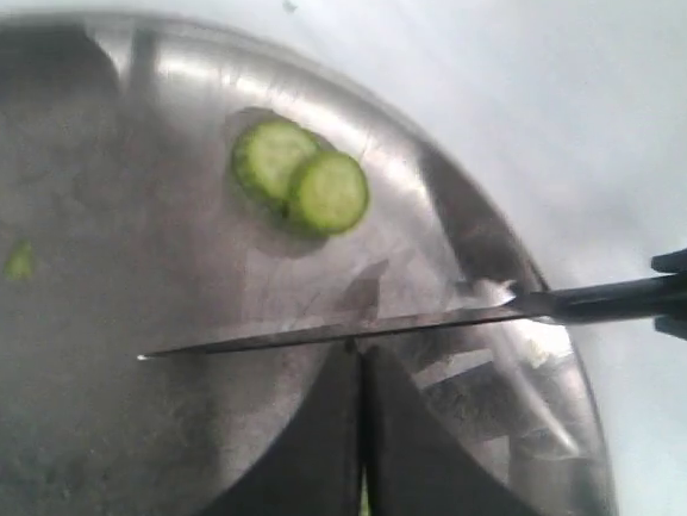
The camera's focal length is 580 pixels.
- Give the depth of the spot at (326, 236) relative to the camera.
1. 0.190m 2. 0.283m
- 1. 0.190m
- How far away does the spot at (98, 273) sit from the point where this was shot?
1. 0.328m 2. 0.153m 3. 0.034m 4. 0.072m
- 2. 0.153m
- Of the spot at (295, 371) and the spot at (16, 186), which one is farther from the camera?
1. the spot at (16, 186) 2. the spot at (295, 371)
- 2. the spot at (295, 371)
- Give the depth of the spot at (266, 356) relative to the camera.
1. 0.091m 2. 0.171m 3. 0.049m 4. 0.322m
- 2. 0.171m
- What is the distance between the camera and the spot at (51, 414)?
1. 0.251m 2. 0.143m 3. 0.081m
- 2. 0.143m
- Please compute the straight-line distance between the spot at (266, 356) and the spot at (98, 273).
1. 0.028m 2. 0.051m
- 2. 0.051m
